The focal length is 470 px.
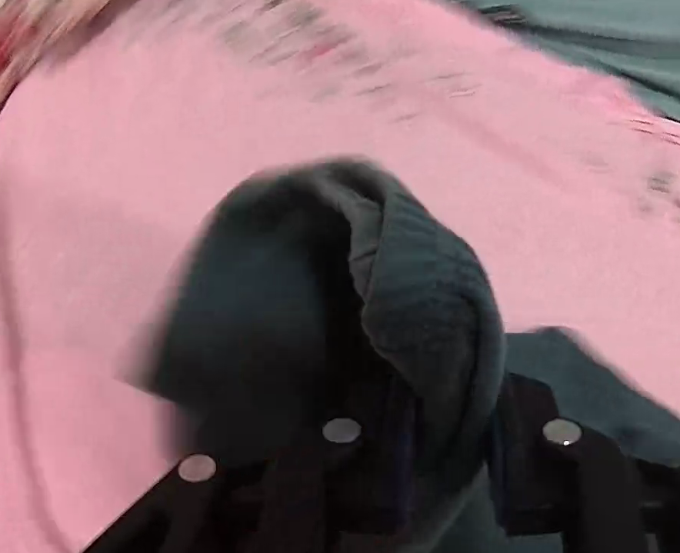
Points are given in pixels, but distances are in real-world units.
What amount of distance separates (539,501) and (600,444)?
0.02 m

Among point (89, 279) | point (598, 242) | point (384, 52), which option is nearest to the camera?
point (89, 279)

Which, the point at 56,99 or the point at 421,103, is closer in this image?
the point at 56,99

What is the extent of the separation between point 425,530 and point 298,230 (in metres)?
0.09

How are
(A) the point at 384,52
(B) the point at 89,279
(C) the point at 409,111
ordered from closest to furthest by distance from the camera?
(B) the point at 89,279, (C) the point at 409,111, (A) the point at 384,52

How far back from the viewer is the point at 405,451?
7.8cm

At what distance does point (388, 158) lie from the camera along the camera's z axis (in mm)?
357

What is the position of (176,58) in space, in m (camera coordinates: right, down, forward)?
(-0.149, -0.179, 0.361)

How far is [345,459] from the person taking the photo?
0.08 metres

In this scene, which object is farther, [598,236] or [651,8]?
[651,8]

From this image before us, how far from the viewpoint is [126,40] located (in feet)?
1.18

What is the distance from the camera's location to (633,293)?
0.34m

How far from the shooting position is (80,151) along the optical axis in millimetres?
278

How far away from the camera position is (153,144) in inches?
11.86

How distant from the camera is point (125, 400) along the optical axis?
20.3 cm

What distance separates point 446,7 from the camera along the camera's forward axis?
1.692 feet

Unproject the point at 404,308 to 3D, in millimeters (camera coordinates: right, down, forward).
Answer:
(12, 6, 89)

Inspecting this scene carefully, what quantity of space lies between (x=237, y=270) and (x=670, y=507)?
12.6cm

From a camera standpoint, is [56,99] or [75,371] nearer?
[75,371]

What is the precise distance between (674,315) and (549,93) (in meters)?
0.32

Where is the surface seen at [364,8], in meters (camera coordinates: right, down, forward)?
(0.016, -0.308, 0.487)

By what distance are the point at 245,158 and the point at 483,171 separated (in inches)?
7.79

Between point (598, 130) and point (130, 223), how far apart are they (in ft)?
1.69
